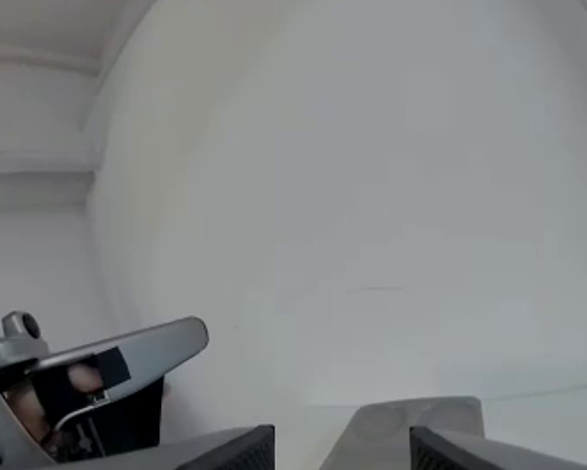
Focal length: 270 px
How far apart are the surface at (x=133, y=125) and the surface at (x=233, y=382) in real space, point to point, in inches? 42.6 in
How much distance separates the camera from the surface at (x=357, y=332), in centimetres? 50.0 cm
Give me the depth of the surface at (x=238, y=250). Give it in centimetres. 69.4 cm
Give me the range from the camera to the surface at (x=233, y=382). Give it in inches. 29.5 in
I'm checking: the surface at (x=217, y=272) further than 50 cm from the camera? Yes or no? Yes
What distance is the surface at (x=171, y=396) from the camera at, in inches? 41.1 in
